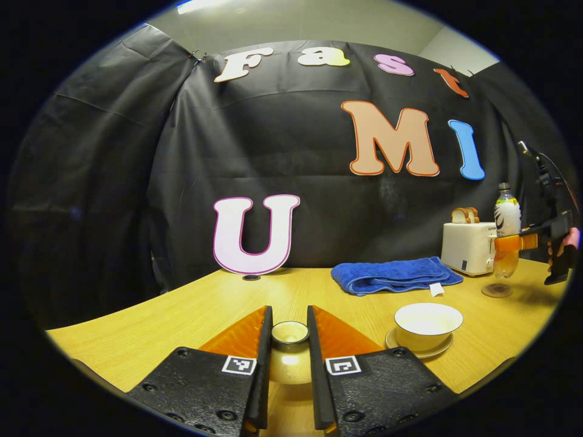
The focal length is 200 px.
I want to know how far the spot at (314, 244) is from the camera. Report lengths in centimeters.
70.7cm.
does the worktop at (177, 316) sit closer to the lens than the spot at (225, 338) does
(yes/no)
No.
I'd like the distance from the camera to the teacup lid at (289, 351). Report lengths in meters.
0.081m.
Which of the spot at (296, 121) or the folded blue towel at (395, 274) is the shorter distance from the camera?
The folded blue towel at (395, 274).
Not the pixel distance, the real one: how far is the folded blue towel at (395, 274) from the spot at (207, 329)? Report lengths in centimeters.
48.1cm.
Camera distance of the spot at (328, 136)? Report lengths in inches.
25.6in.
